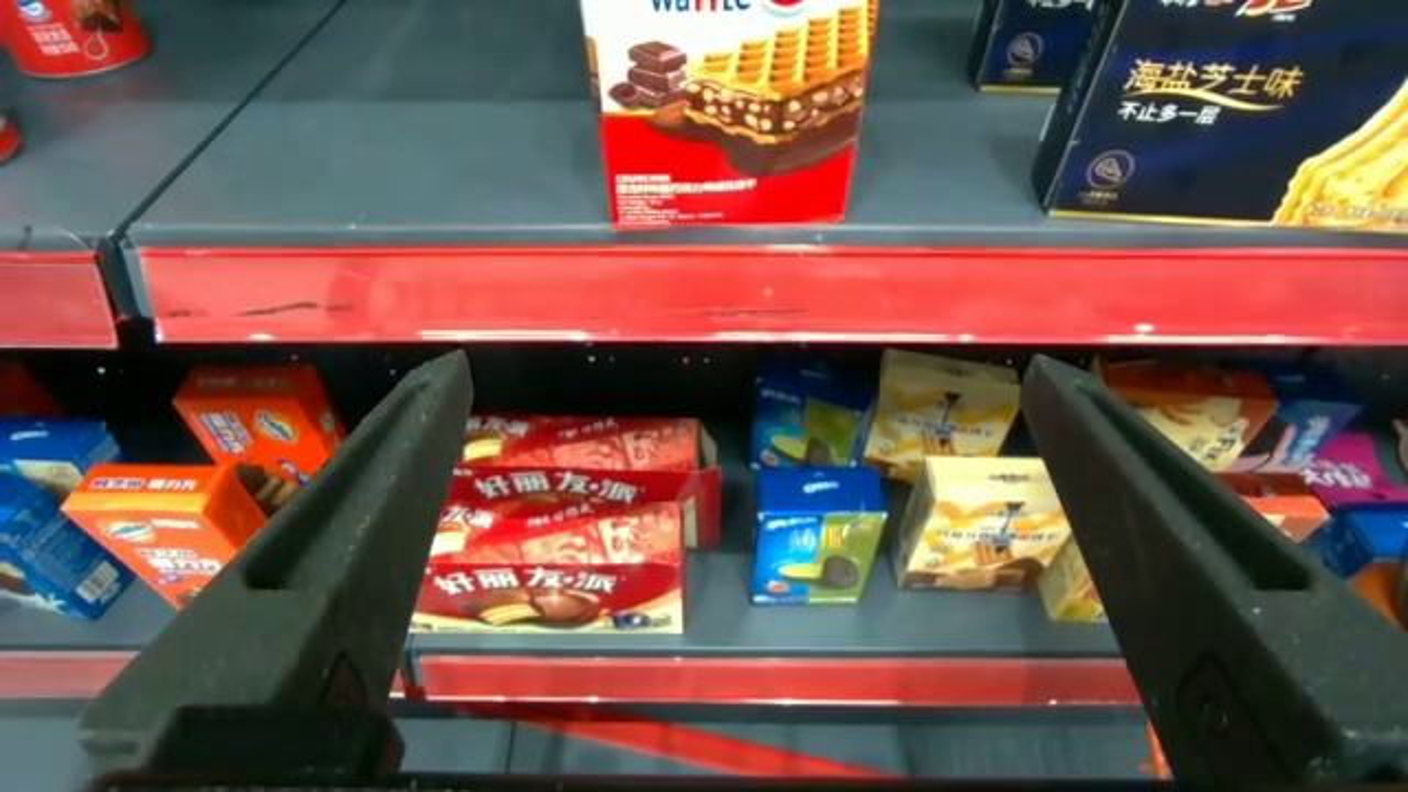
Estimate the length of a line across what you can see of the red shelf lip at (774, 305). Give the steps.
Physical size ≈ 3.4 cm
Opposite edges: (774, 248), (774, 341)
Apparent size = 341 - 248 = 93 px
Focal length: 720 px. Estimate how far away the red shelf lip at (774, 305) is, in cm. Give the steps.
Distance from the camera = focal length × physical size / apparent size = 720 × 3.4 / 93 = 26.3 cm
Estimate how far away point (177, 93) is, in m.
0.352
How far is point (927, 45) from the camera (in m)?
0.384
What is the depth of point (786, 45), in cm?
21.7
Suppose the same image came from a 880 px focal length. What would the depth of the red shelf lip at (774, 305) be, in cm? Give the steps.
Distance from the camera = focal length × physical size / apparent size = 880 × 3.4 / 93 = 32.2 cm
